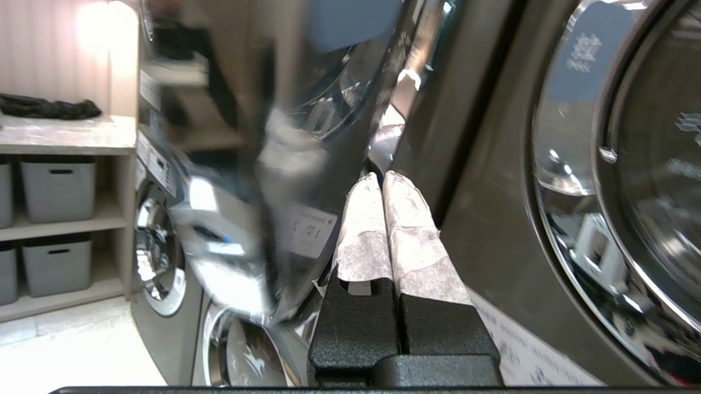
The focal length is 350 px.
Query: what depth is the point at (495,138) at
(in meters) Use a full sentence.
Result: The point at (495,138) has a depth from the camera of 0.442 meters.
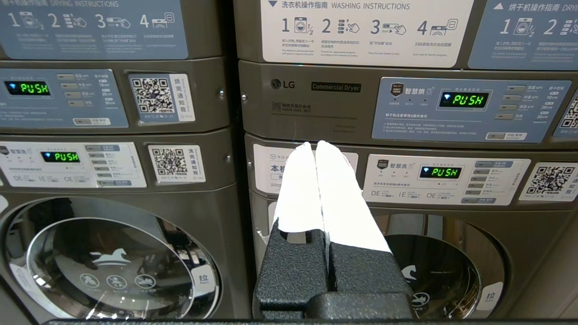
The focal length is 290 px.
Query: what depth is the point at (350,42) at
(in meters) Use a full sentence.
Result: The point at (350,42) has a depth from the camera of 0.419 meters.
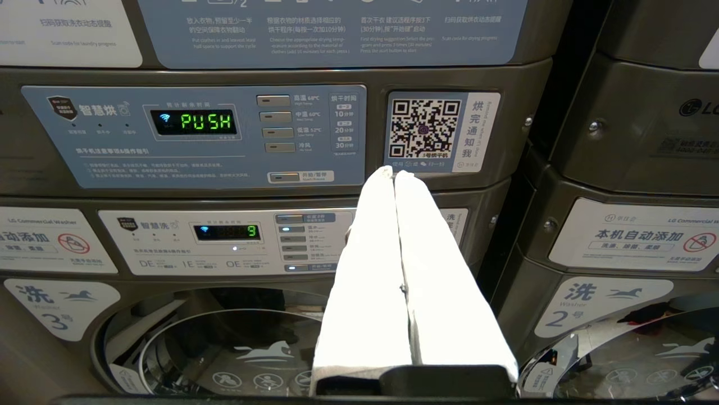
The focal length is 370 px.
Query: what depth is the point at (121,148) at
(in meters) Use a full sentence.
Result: The point at (121,148) has a depth from the camera of 0.334 meters.
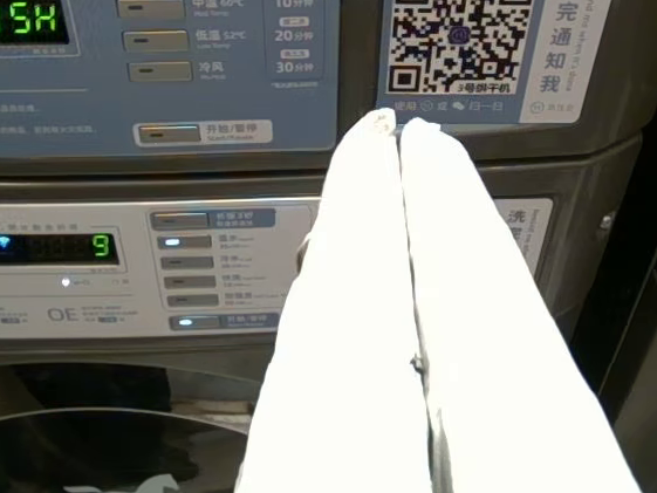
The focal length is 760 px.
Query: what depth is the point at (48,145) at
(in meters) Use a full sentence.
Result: The point at (48,145) has a depth from the camera of 0.357 meters.
